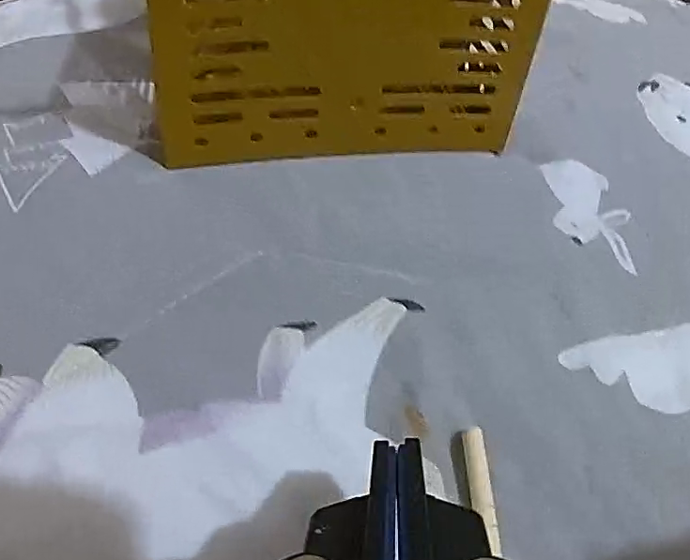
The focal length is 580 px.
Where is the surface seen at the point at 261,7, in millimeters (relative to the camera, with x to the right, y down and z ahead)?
(-30, -94, 184)

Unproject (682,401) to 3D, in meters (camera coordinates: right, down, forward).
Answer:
(0.119, 0.042, 0.177)

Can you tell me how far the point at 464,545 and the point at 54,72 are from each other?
293mm

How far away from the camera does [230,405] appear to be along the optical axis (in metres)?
0.17

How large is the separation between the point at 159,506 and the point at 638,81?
0.34 m

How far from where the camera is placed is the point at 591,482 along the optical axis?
15.7 cm

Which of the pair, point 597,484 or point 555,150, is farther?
point 555,150

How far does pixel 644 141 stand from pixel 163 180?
23.7 cm

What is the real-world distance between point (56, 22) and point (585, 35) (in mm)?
335

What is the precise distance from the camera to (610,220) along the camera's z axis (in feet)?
0.76

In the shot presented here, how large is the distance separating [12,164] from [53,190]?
33 millimetres

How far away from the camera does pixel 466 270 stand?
0.671ft

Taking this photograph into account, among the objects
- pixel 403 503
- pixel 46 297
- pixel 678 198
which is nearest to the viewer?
pixel 403 503

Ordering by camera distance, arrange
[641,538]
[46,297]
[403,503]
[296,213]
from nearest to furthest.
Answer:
[403,503] → [641,538] → [46,297] → [296,213]

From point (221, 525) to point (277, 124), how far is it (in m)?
0.15

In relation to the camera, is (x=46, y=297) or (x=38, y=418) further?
(x=46, y=297)

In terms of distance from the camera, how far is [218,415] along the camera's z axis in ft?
0.53

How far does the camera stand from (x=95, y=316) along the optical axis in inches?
7.12

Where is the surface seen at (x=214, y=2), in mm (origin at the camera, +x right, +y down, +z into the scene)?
(-46, -95, 179)

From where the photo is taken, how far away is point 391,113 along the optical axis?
0.23 meters

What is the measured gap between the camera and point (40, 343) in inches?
6.77

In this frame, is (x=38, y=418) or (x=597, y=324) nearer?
(x=38, y=418)

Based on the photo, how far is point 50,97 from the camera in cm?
25.3
